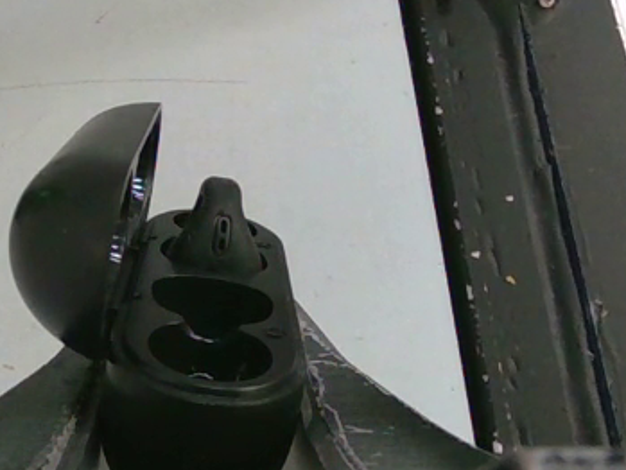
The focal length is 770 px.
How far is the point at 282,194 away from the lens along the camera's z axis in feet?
1.329

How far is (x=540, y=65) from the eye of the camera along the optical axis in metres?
0.455

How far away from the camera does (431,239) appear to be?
411 millimetres

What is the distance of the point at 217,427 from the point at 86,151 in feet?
0.153

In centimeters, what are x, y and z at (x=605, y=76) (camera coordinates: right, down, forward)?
(16.4, -9.0, 45.9)

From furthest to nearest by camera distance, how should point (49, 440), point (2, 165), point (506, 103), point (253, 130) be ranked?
point (506, 103)
point (253, 130)
point (2, 165)
point (49, 440)

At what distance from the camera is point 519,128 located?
0.439 metres

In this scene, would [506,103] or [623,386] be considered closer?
[623,386]

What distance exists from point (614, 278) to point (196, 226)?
354 millimetres

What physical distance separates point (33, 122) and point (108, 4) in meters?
0.085

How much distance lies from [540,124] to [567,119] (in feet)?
0.054

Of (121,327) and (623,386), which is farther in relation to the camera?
(623,386)

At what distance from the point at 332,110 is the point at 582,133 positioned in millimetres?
138

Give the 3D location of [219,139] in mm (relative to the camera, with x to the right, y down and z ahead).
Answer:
(-51, -51, 410)

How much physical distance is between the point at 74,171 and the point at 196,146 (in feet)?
1.002

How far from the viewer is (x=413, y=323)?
394 mm

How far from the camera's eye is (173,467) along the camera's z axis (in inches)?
2.99

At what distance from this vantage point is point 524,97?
1.465 ft

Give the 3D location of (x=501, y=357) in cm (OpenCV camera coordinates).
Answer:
(9.1, 6.0, 39.5)

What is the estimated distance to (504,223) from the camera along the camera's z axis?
41.9 centimetres

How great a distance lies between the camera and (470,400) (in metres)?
0.392

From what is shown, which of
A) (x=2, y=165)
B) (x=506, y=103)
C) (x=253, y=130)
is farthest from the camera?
(x=506, y=103)

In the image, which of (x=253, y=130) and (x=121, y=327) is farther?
(x=253, y=130)
